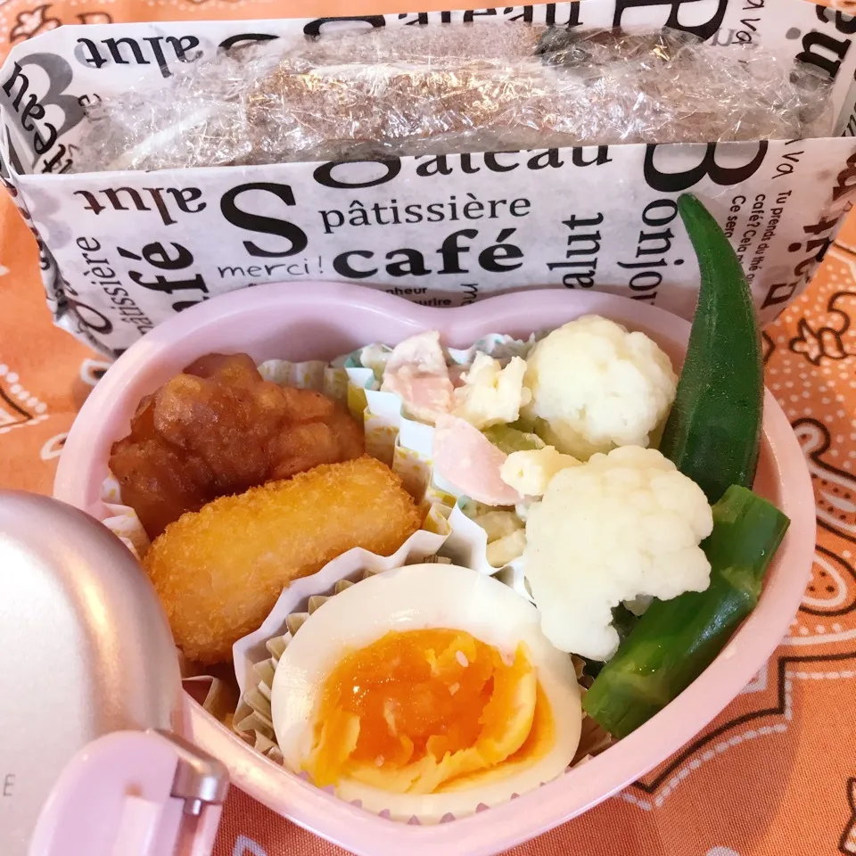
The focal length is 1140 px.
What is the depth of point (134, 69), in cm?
19.2
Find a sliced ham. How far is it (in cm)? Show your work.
Location: (471, 463)
Opposite edges: (436, 422), (507, 505)
Apparent size = √((507 − 436)² + (505 − 422)²) = 109 px
True size ≈ 1.7 cm
Distance = focal length × true size ÷ apparent size = 1140 × 1.7 ÷ 109 = 17.8 cm
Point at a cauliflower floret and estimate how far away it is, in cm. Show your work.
Location: (613, 544)
Opposite edges: (541, 628), (677, 471)
Apparent size = √((677 − 541)² + (628 − 471)²) = 208 px
True size ≈ 3.0 cm
Distance = focal length × true size ÷ apparent size = 1140 × 3.0 ÷ 208 = 16.4 cm
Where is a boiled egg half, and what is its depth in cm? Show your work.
Location: (426, 695)
Opposite edges: (274, 690), (579, 701)
Apparent size = √((579 − 274)² + (701 − 690)²) = 305 px
True size ≈ 4.6 cm
Distance = focal length × true size ÷ apparent size = 1140 × 4.6 ÷ 305 = 17.2 cm
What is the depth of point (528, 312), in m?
0.194
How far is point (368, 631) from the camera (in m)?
0.175
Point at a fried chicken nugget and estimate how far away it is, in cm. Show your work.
Location: (269, 547)
Opposite edges: (165, 604), (400, 481)
Apparent size = √((400 − 165)² + (604 − 481)²) = 265 px
True size ≈ 4.1 cm
Distance = focal length × true size ÷ apparent size = 1140 × 4.1 ÷ 265 = 17.6 cm
